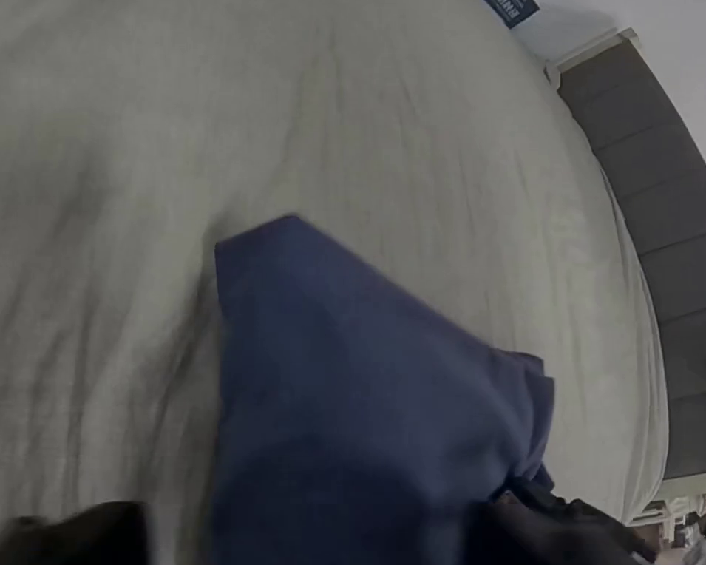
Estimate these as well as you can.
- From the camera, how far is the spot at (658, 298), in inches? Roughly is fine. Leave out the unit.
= 32
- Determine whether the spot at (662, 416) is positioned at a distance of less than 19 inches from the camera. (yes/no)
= No.
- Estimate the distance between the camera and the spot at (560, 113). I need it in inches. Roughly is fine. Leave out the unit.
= 32
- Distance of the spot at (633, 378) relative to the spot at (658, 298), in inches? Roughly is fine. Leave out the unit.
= 13
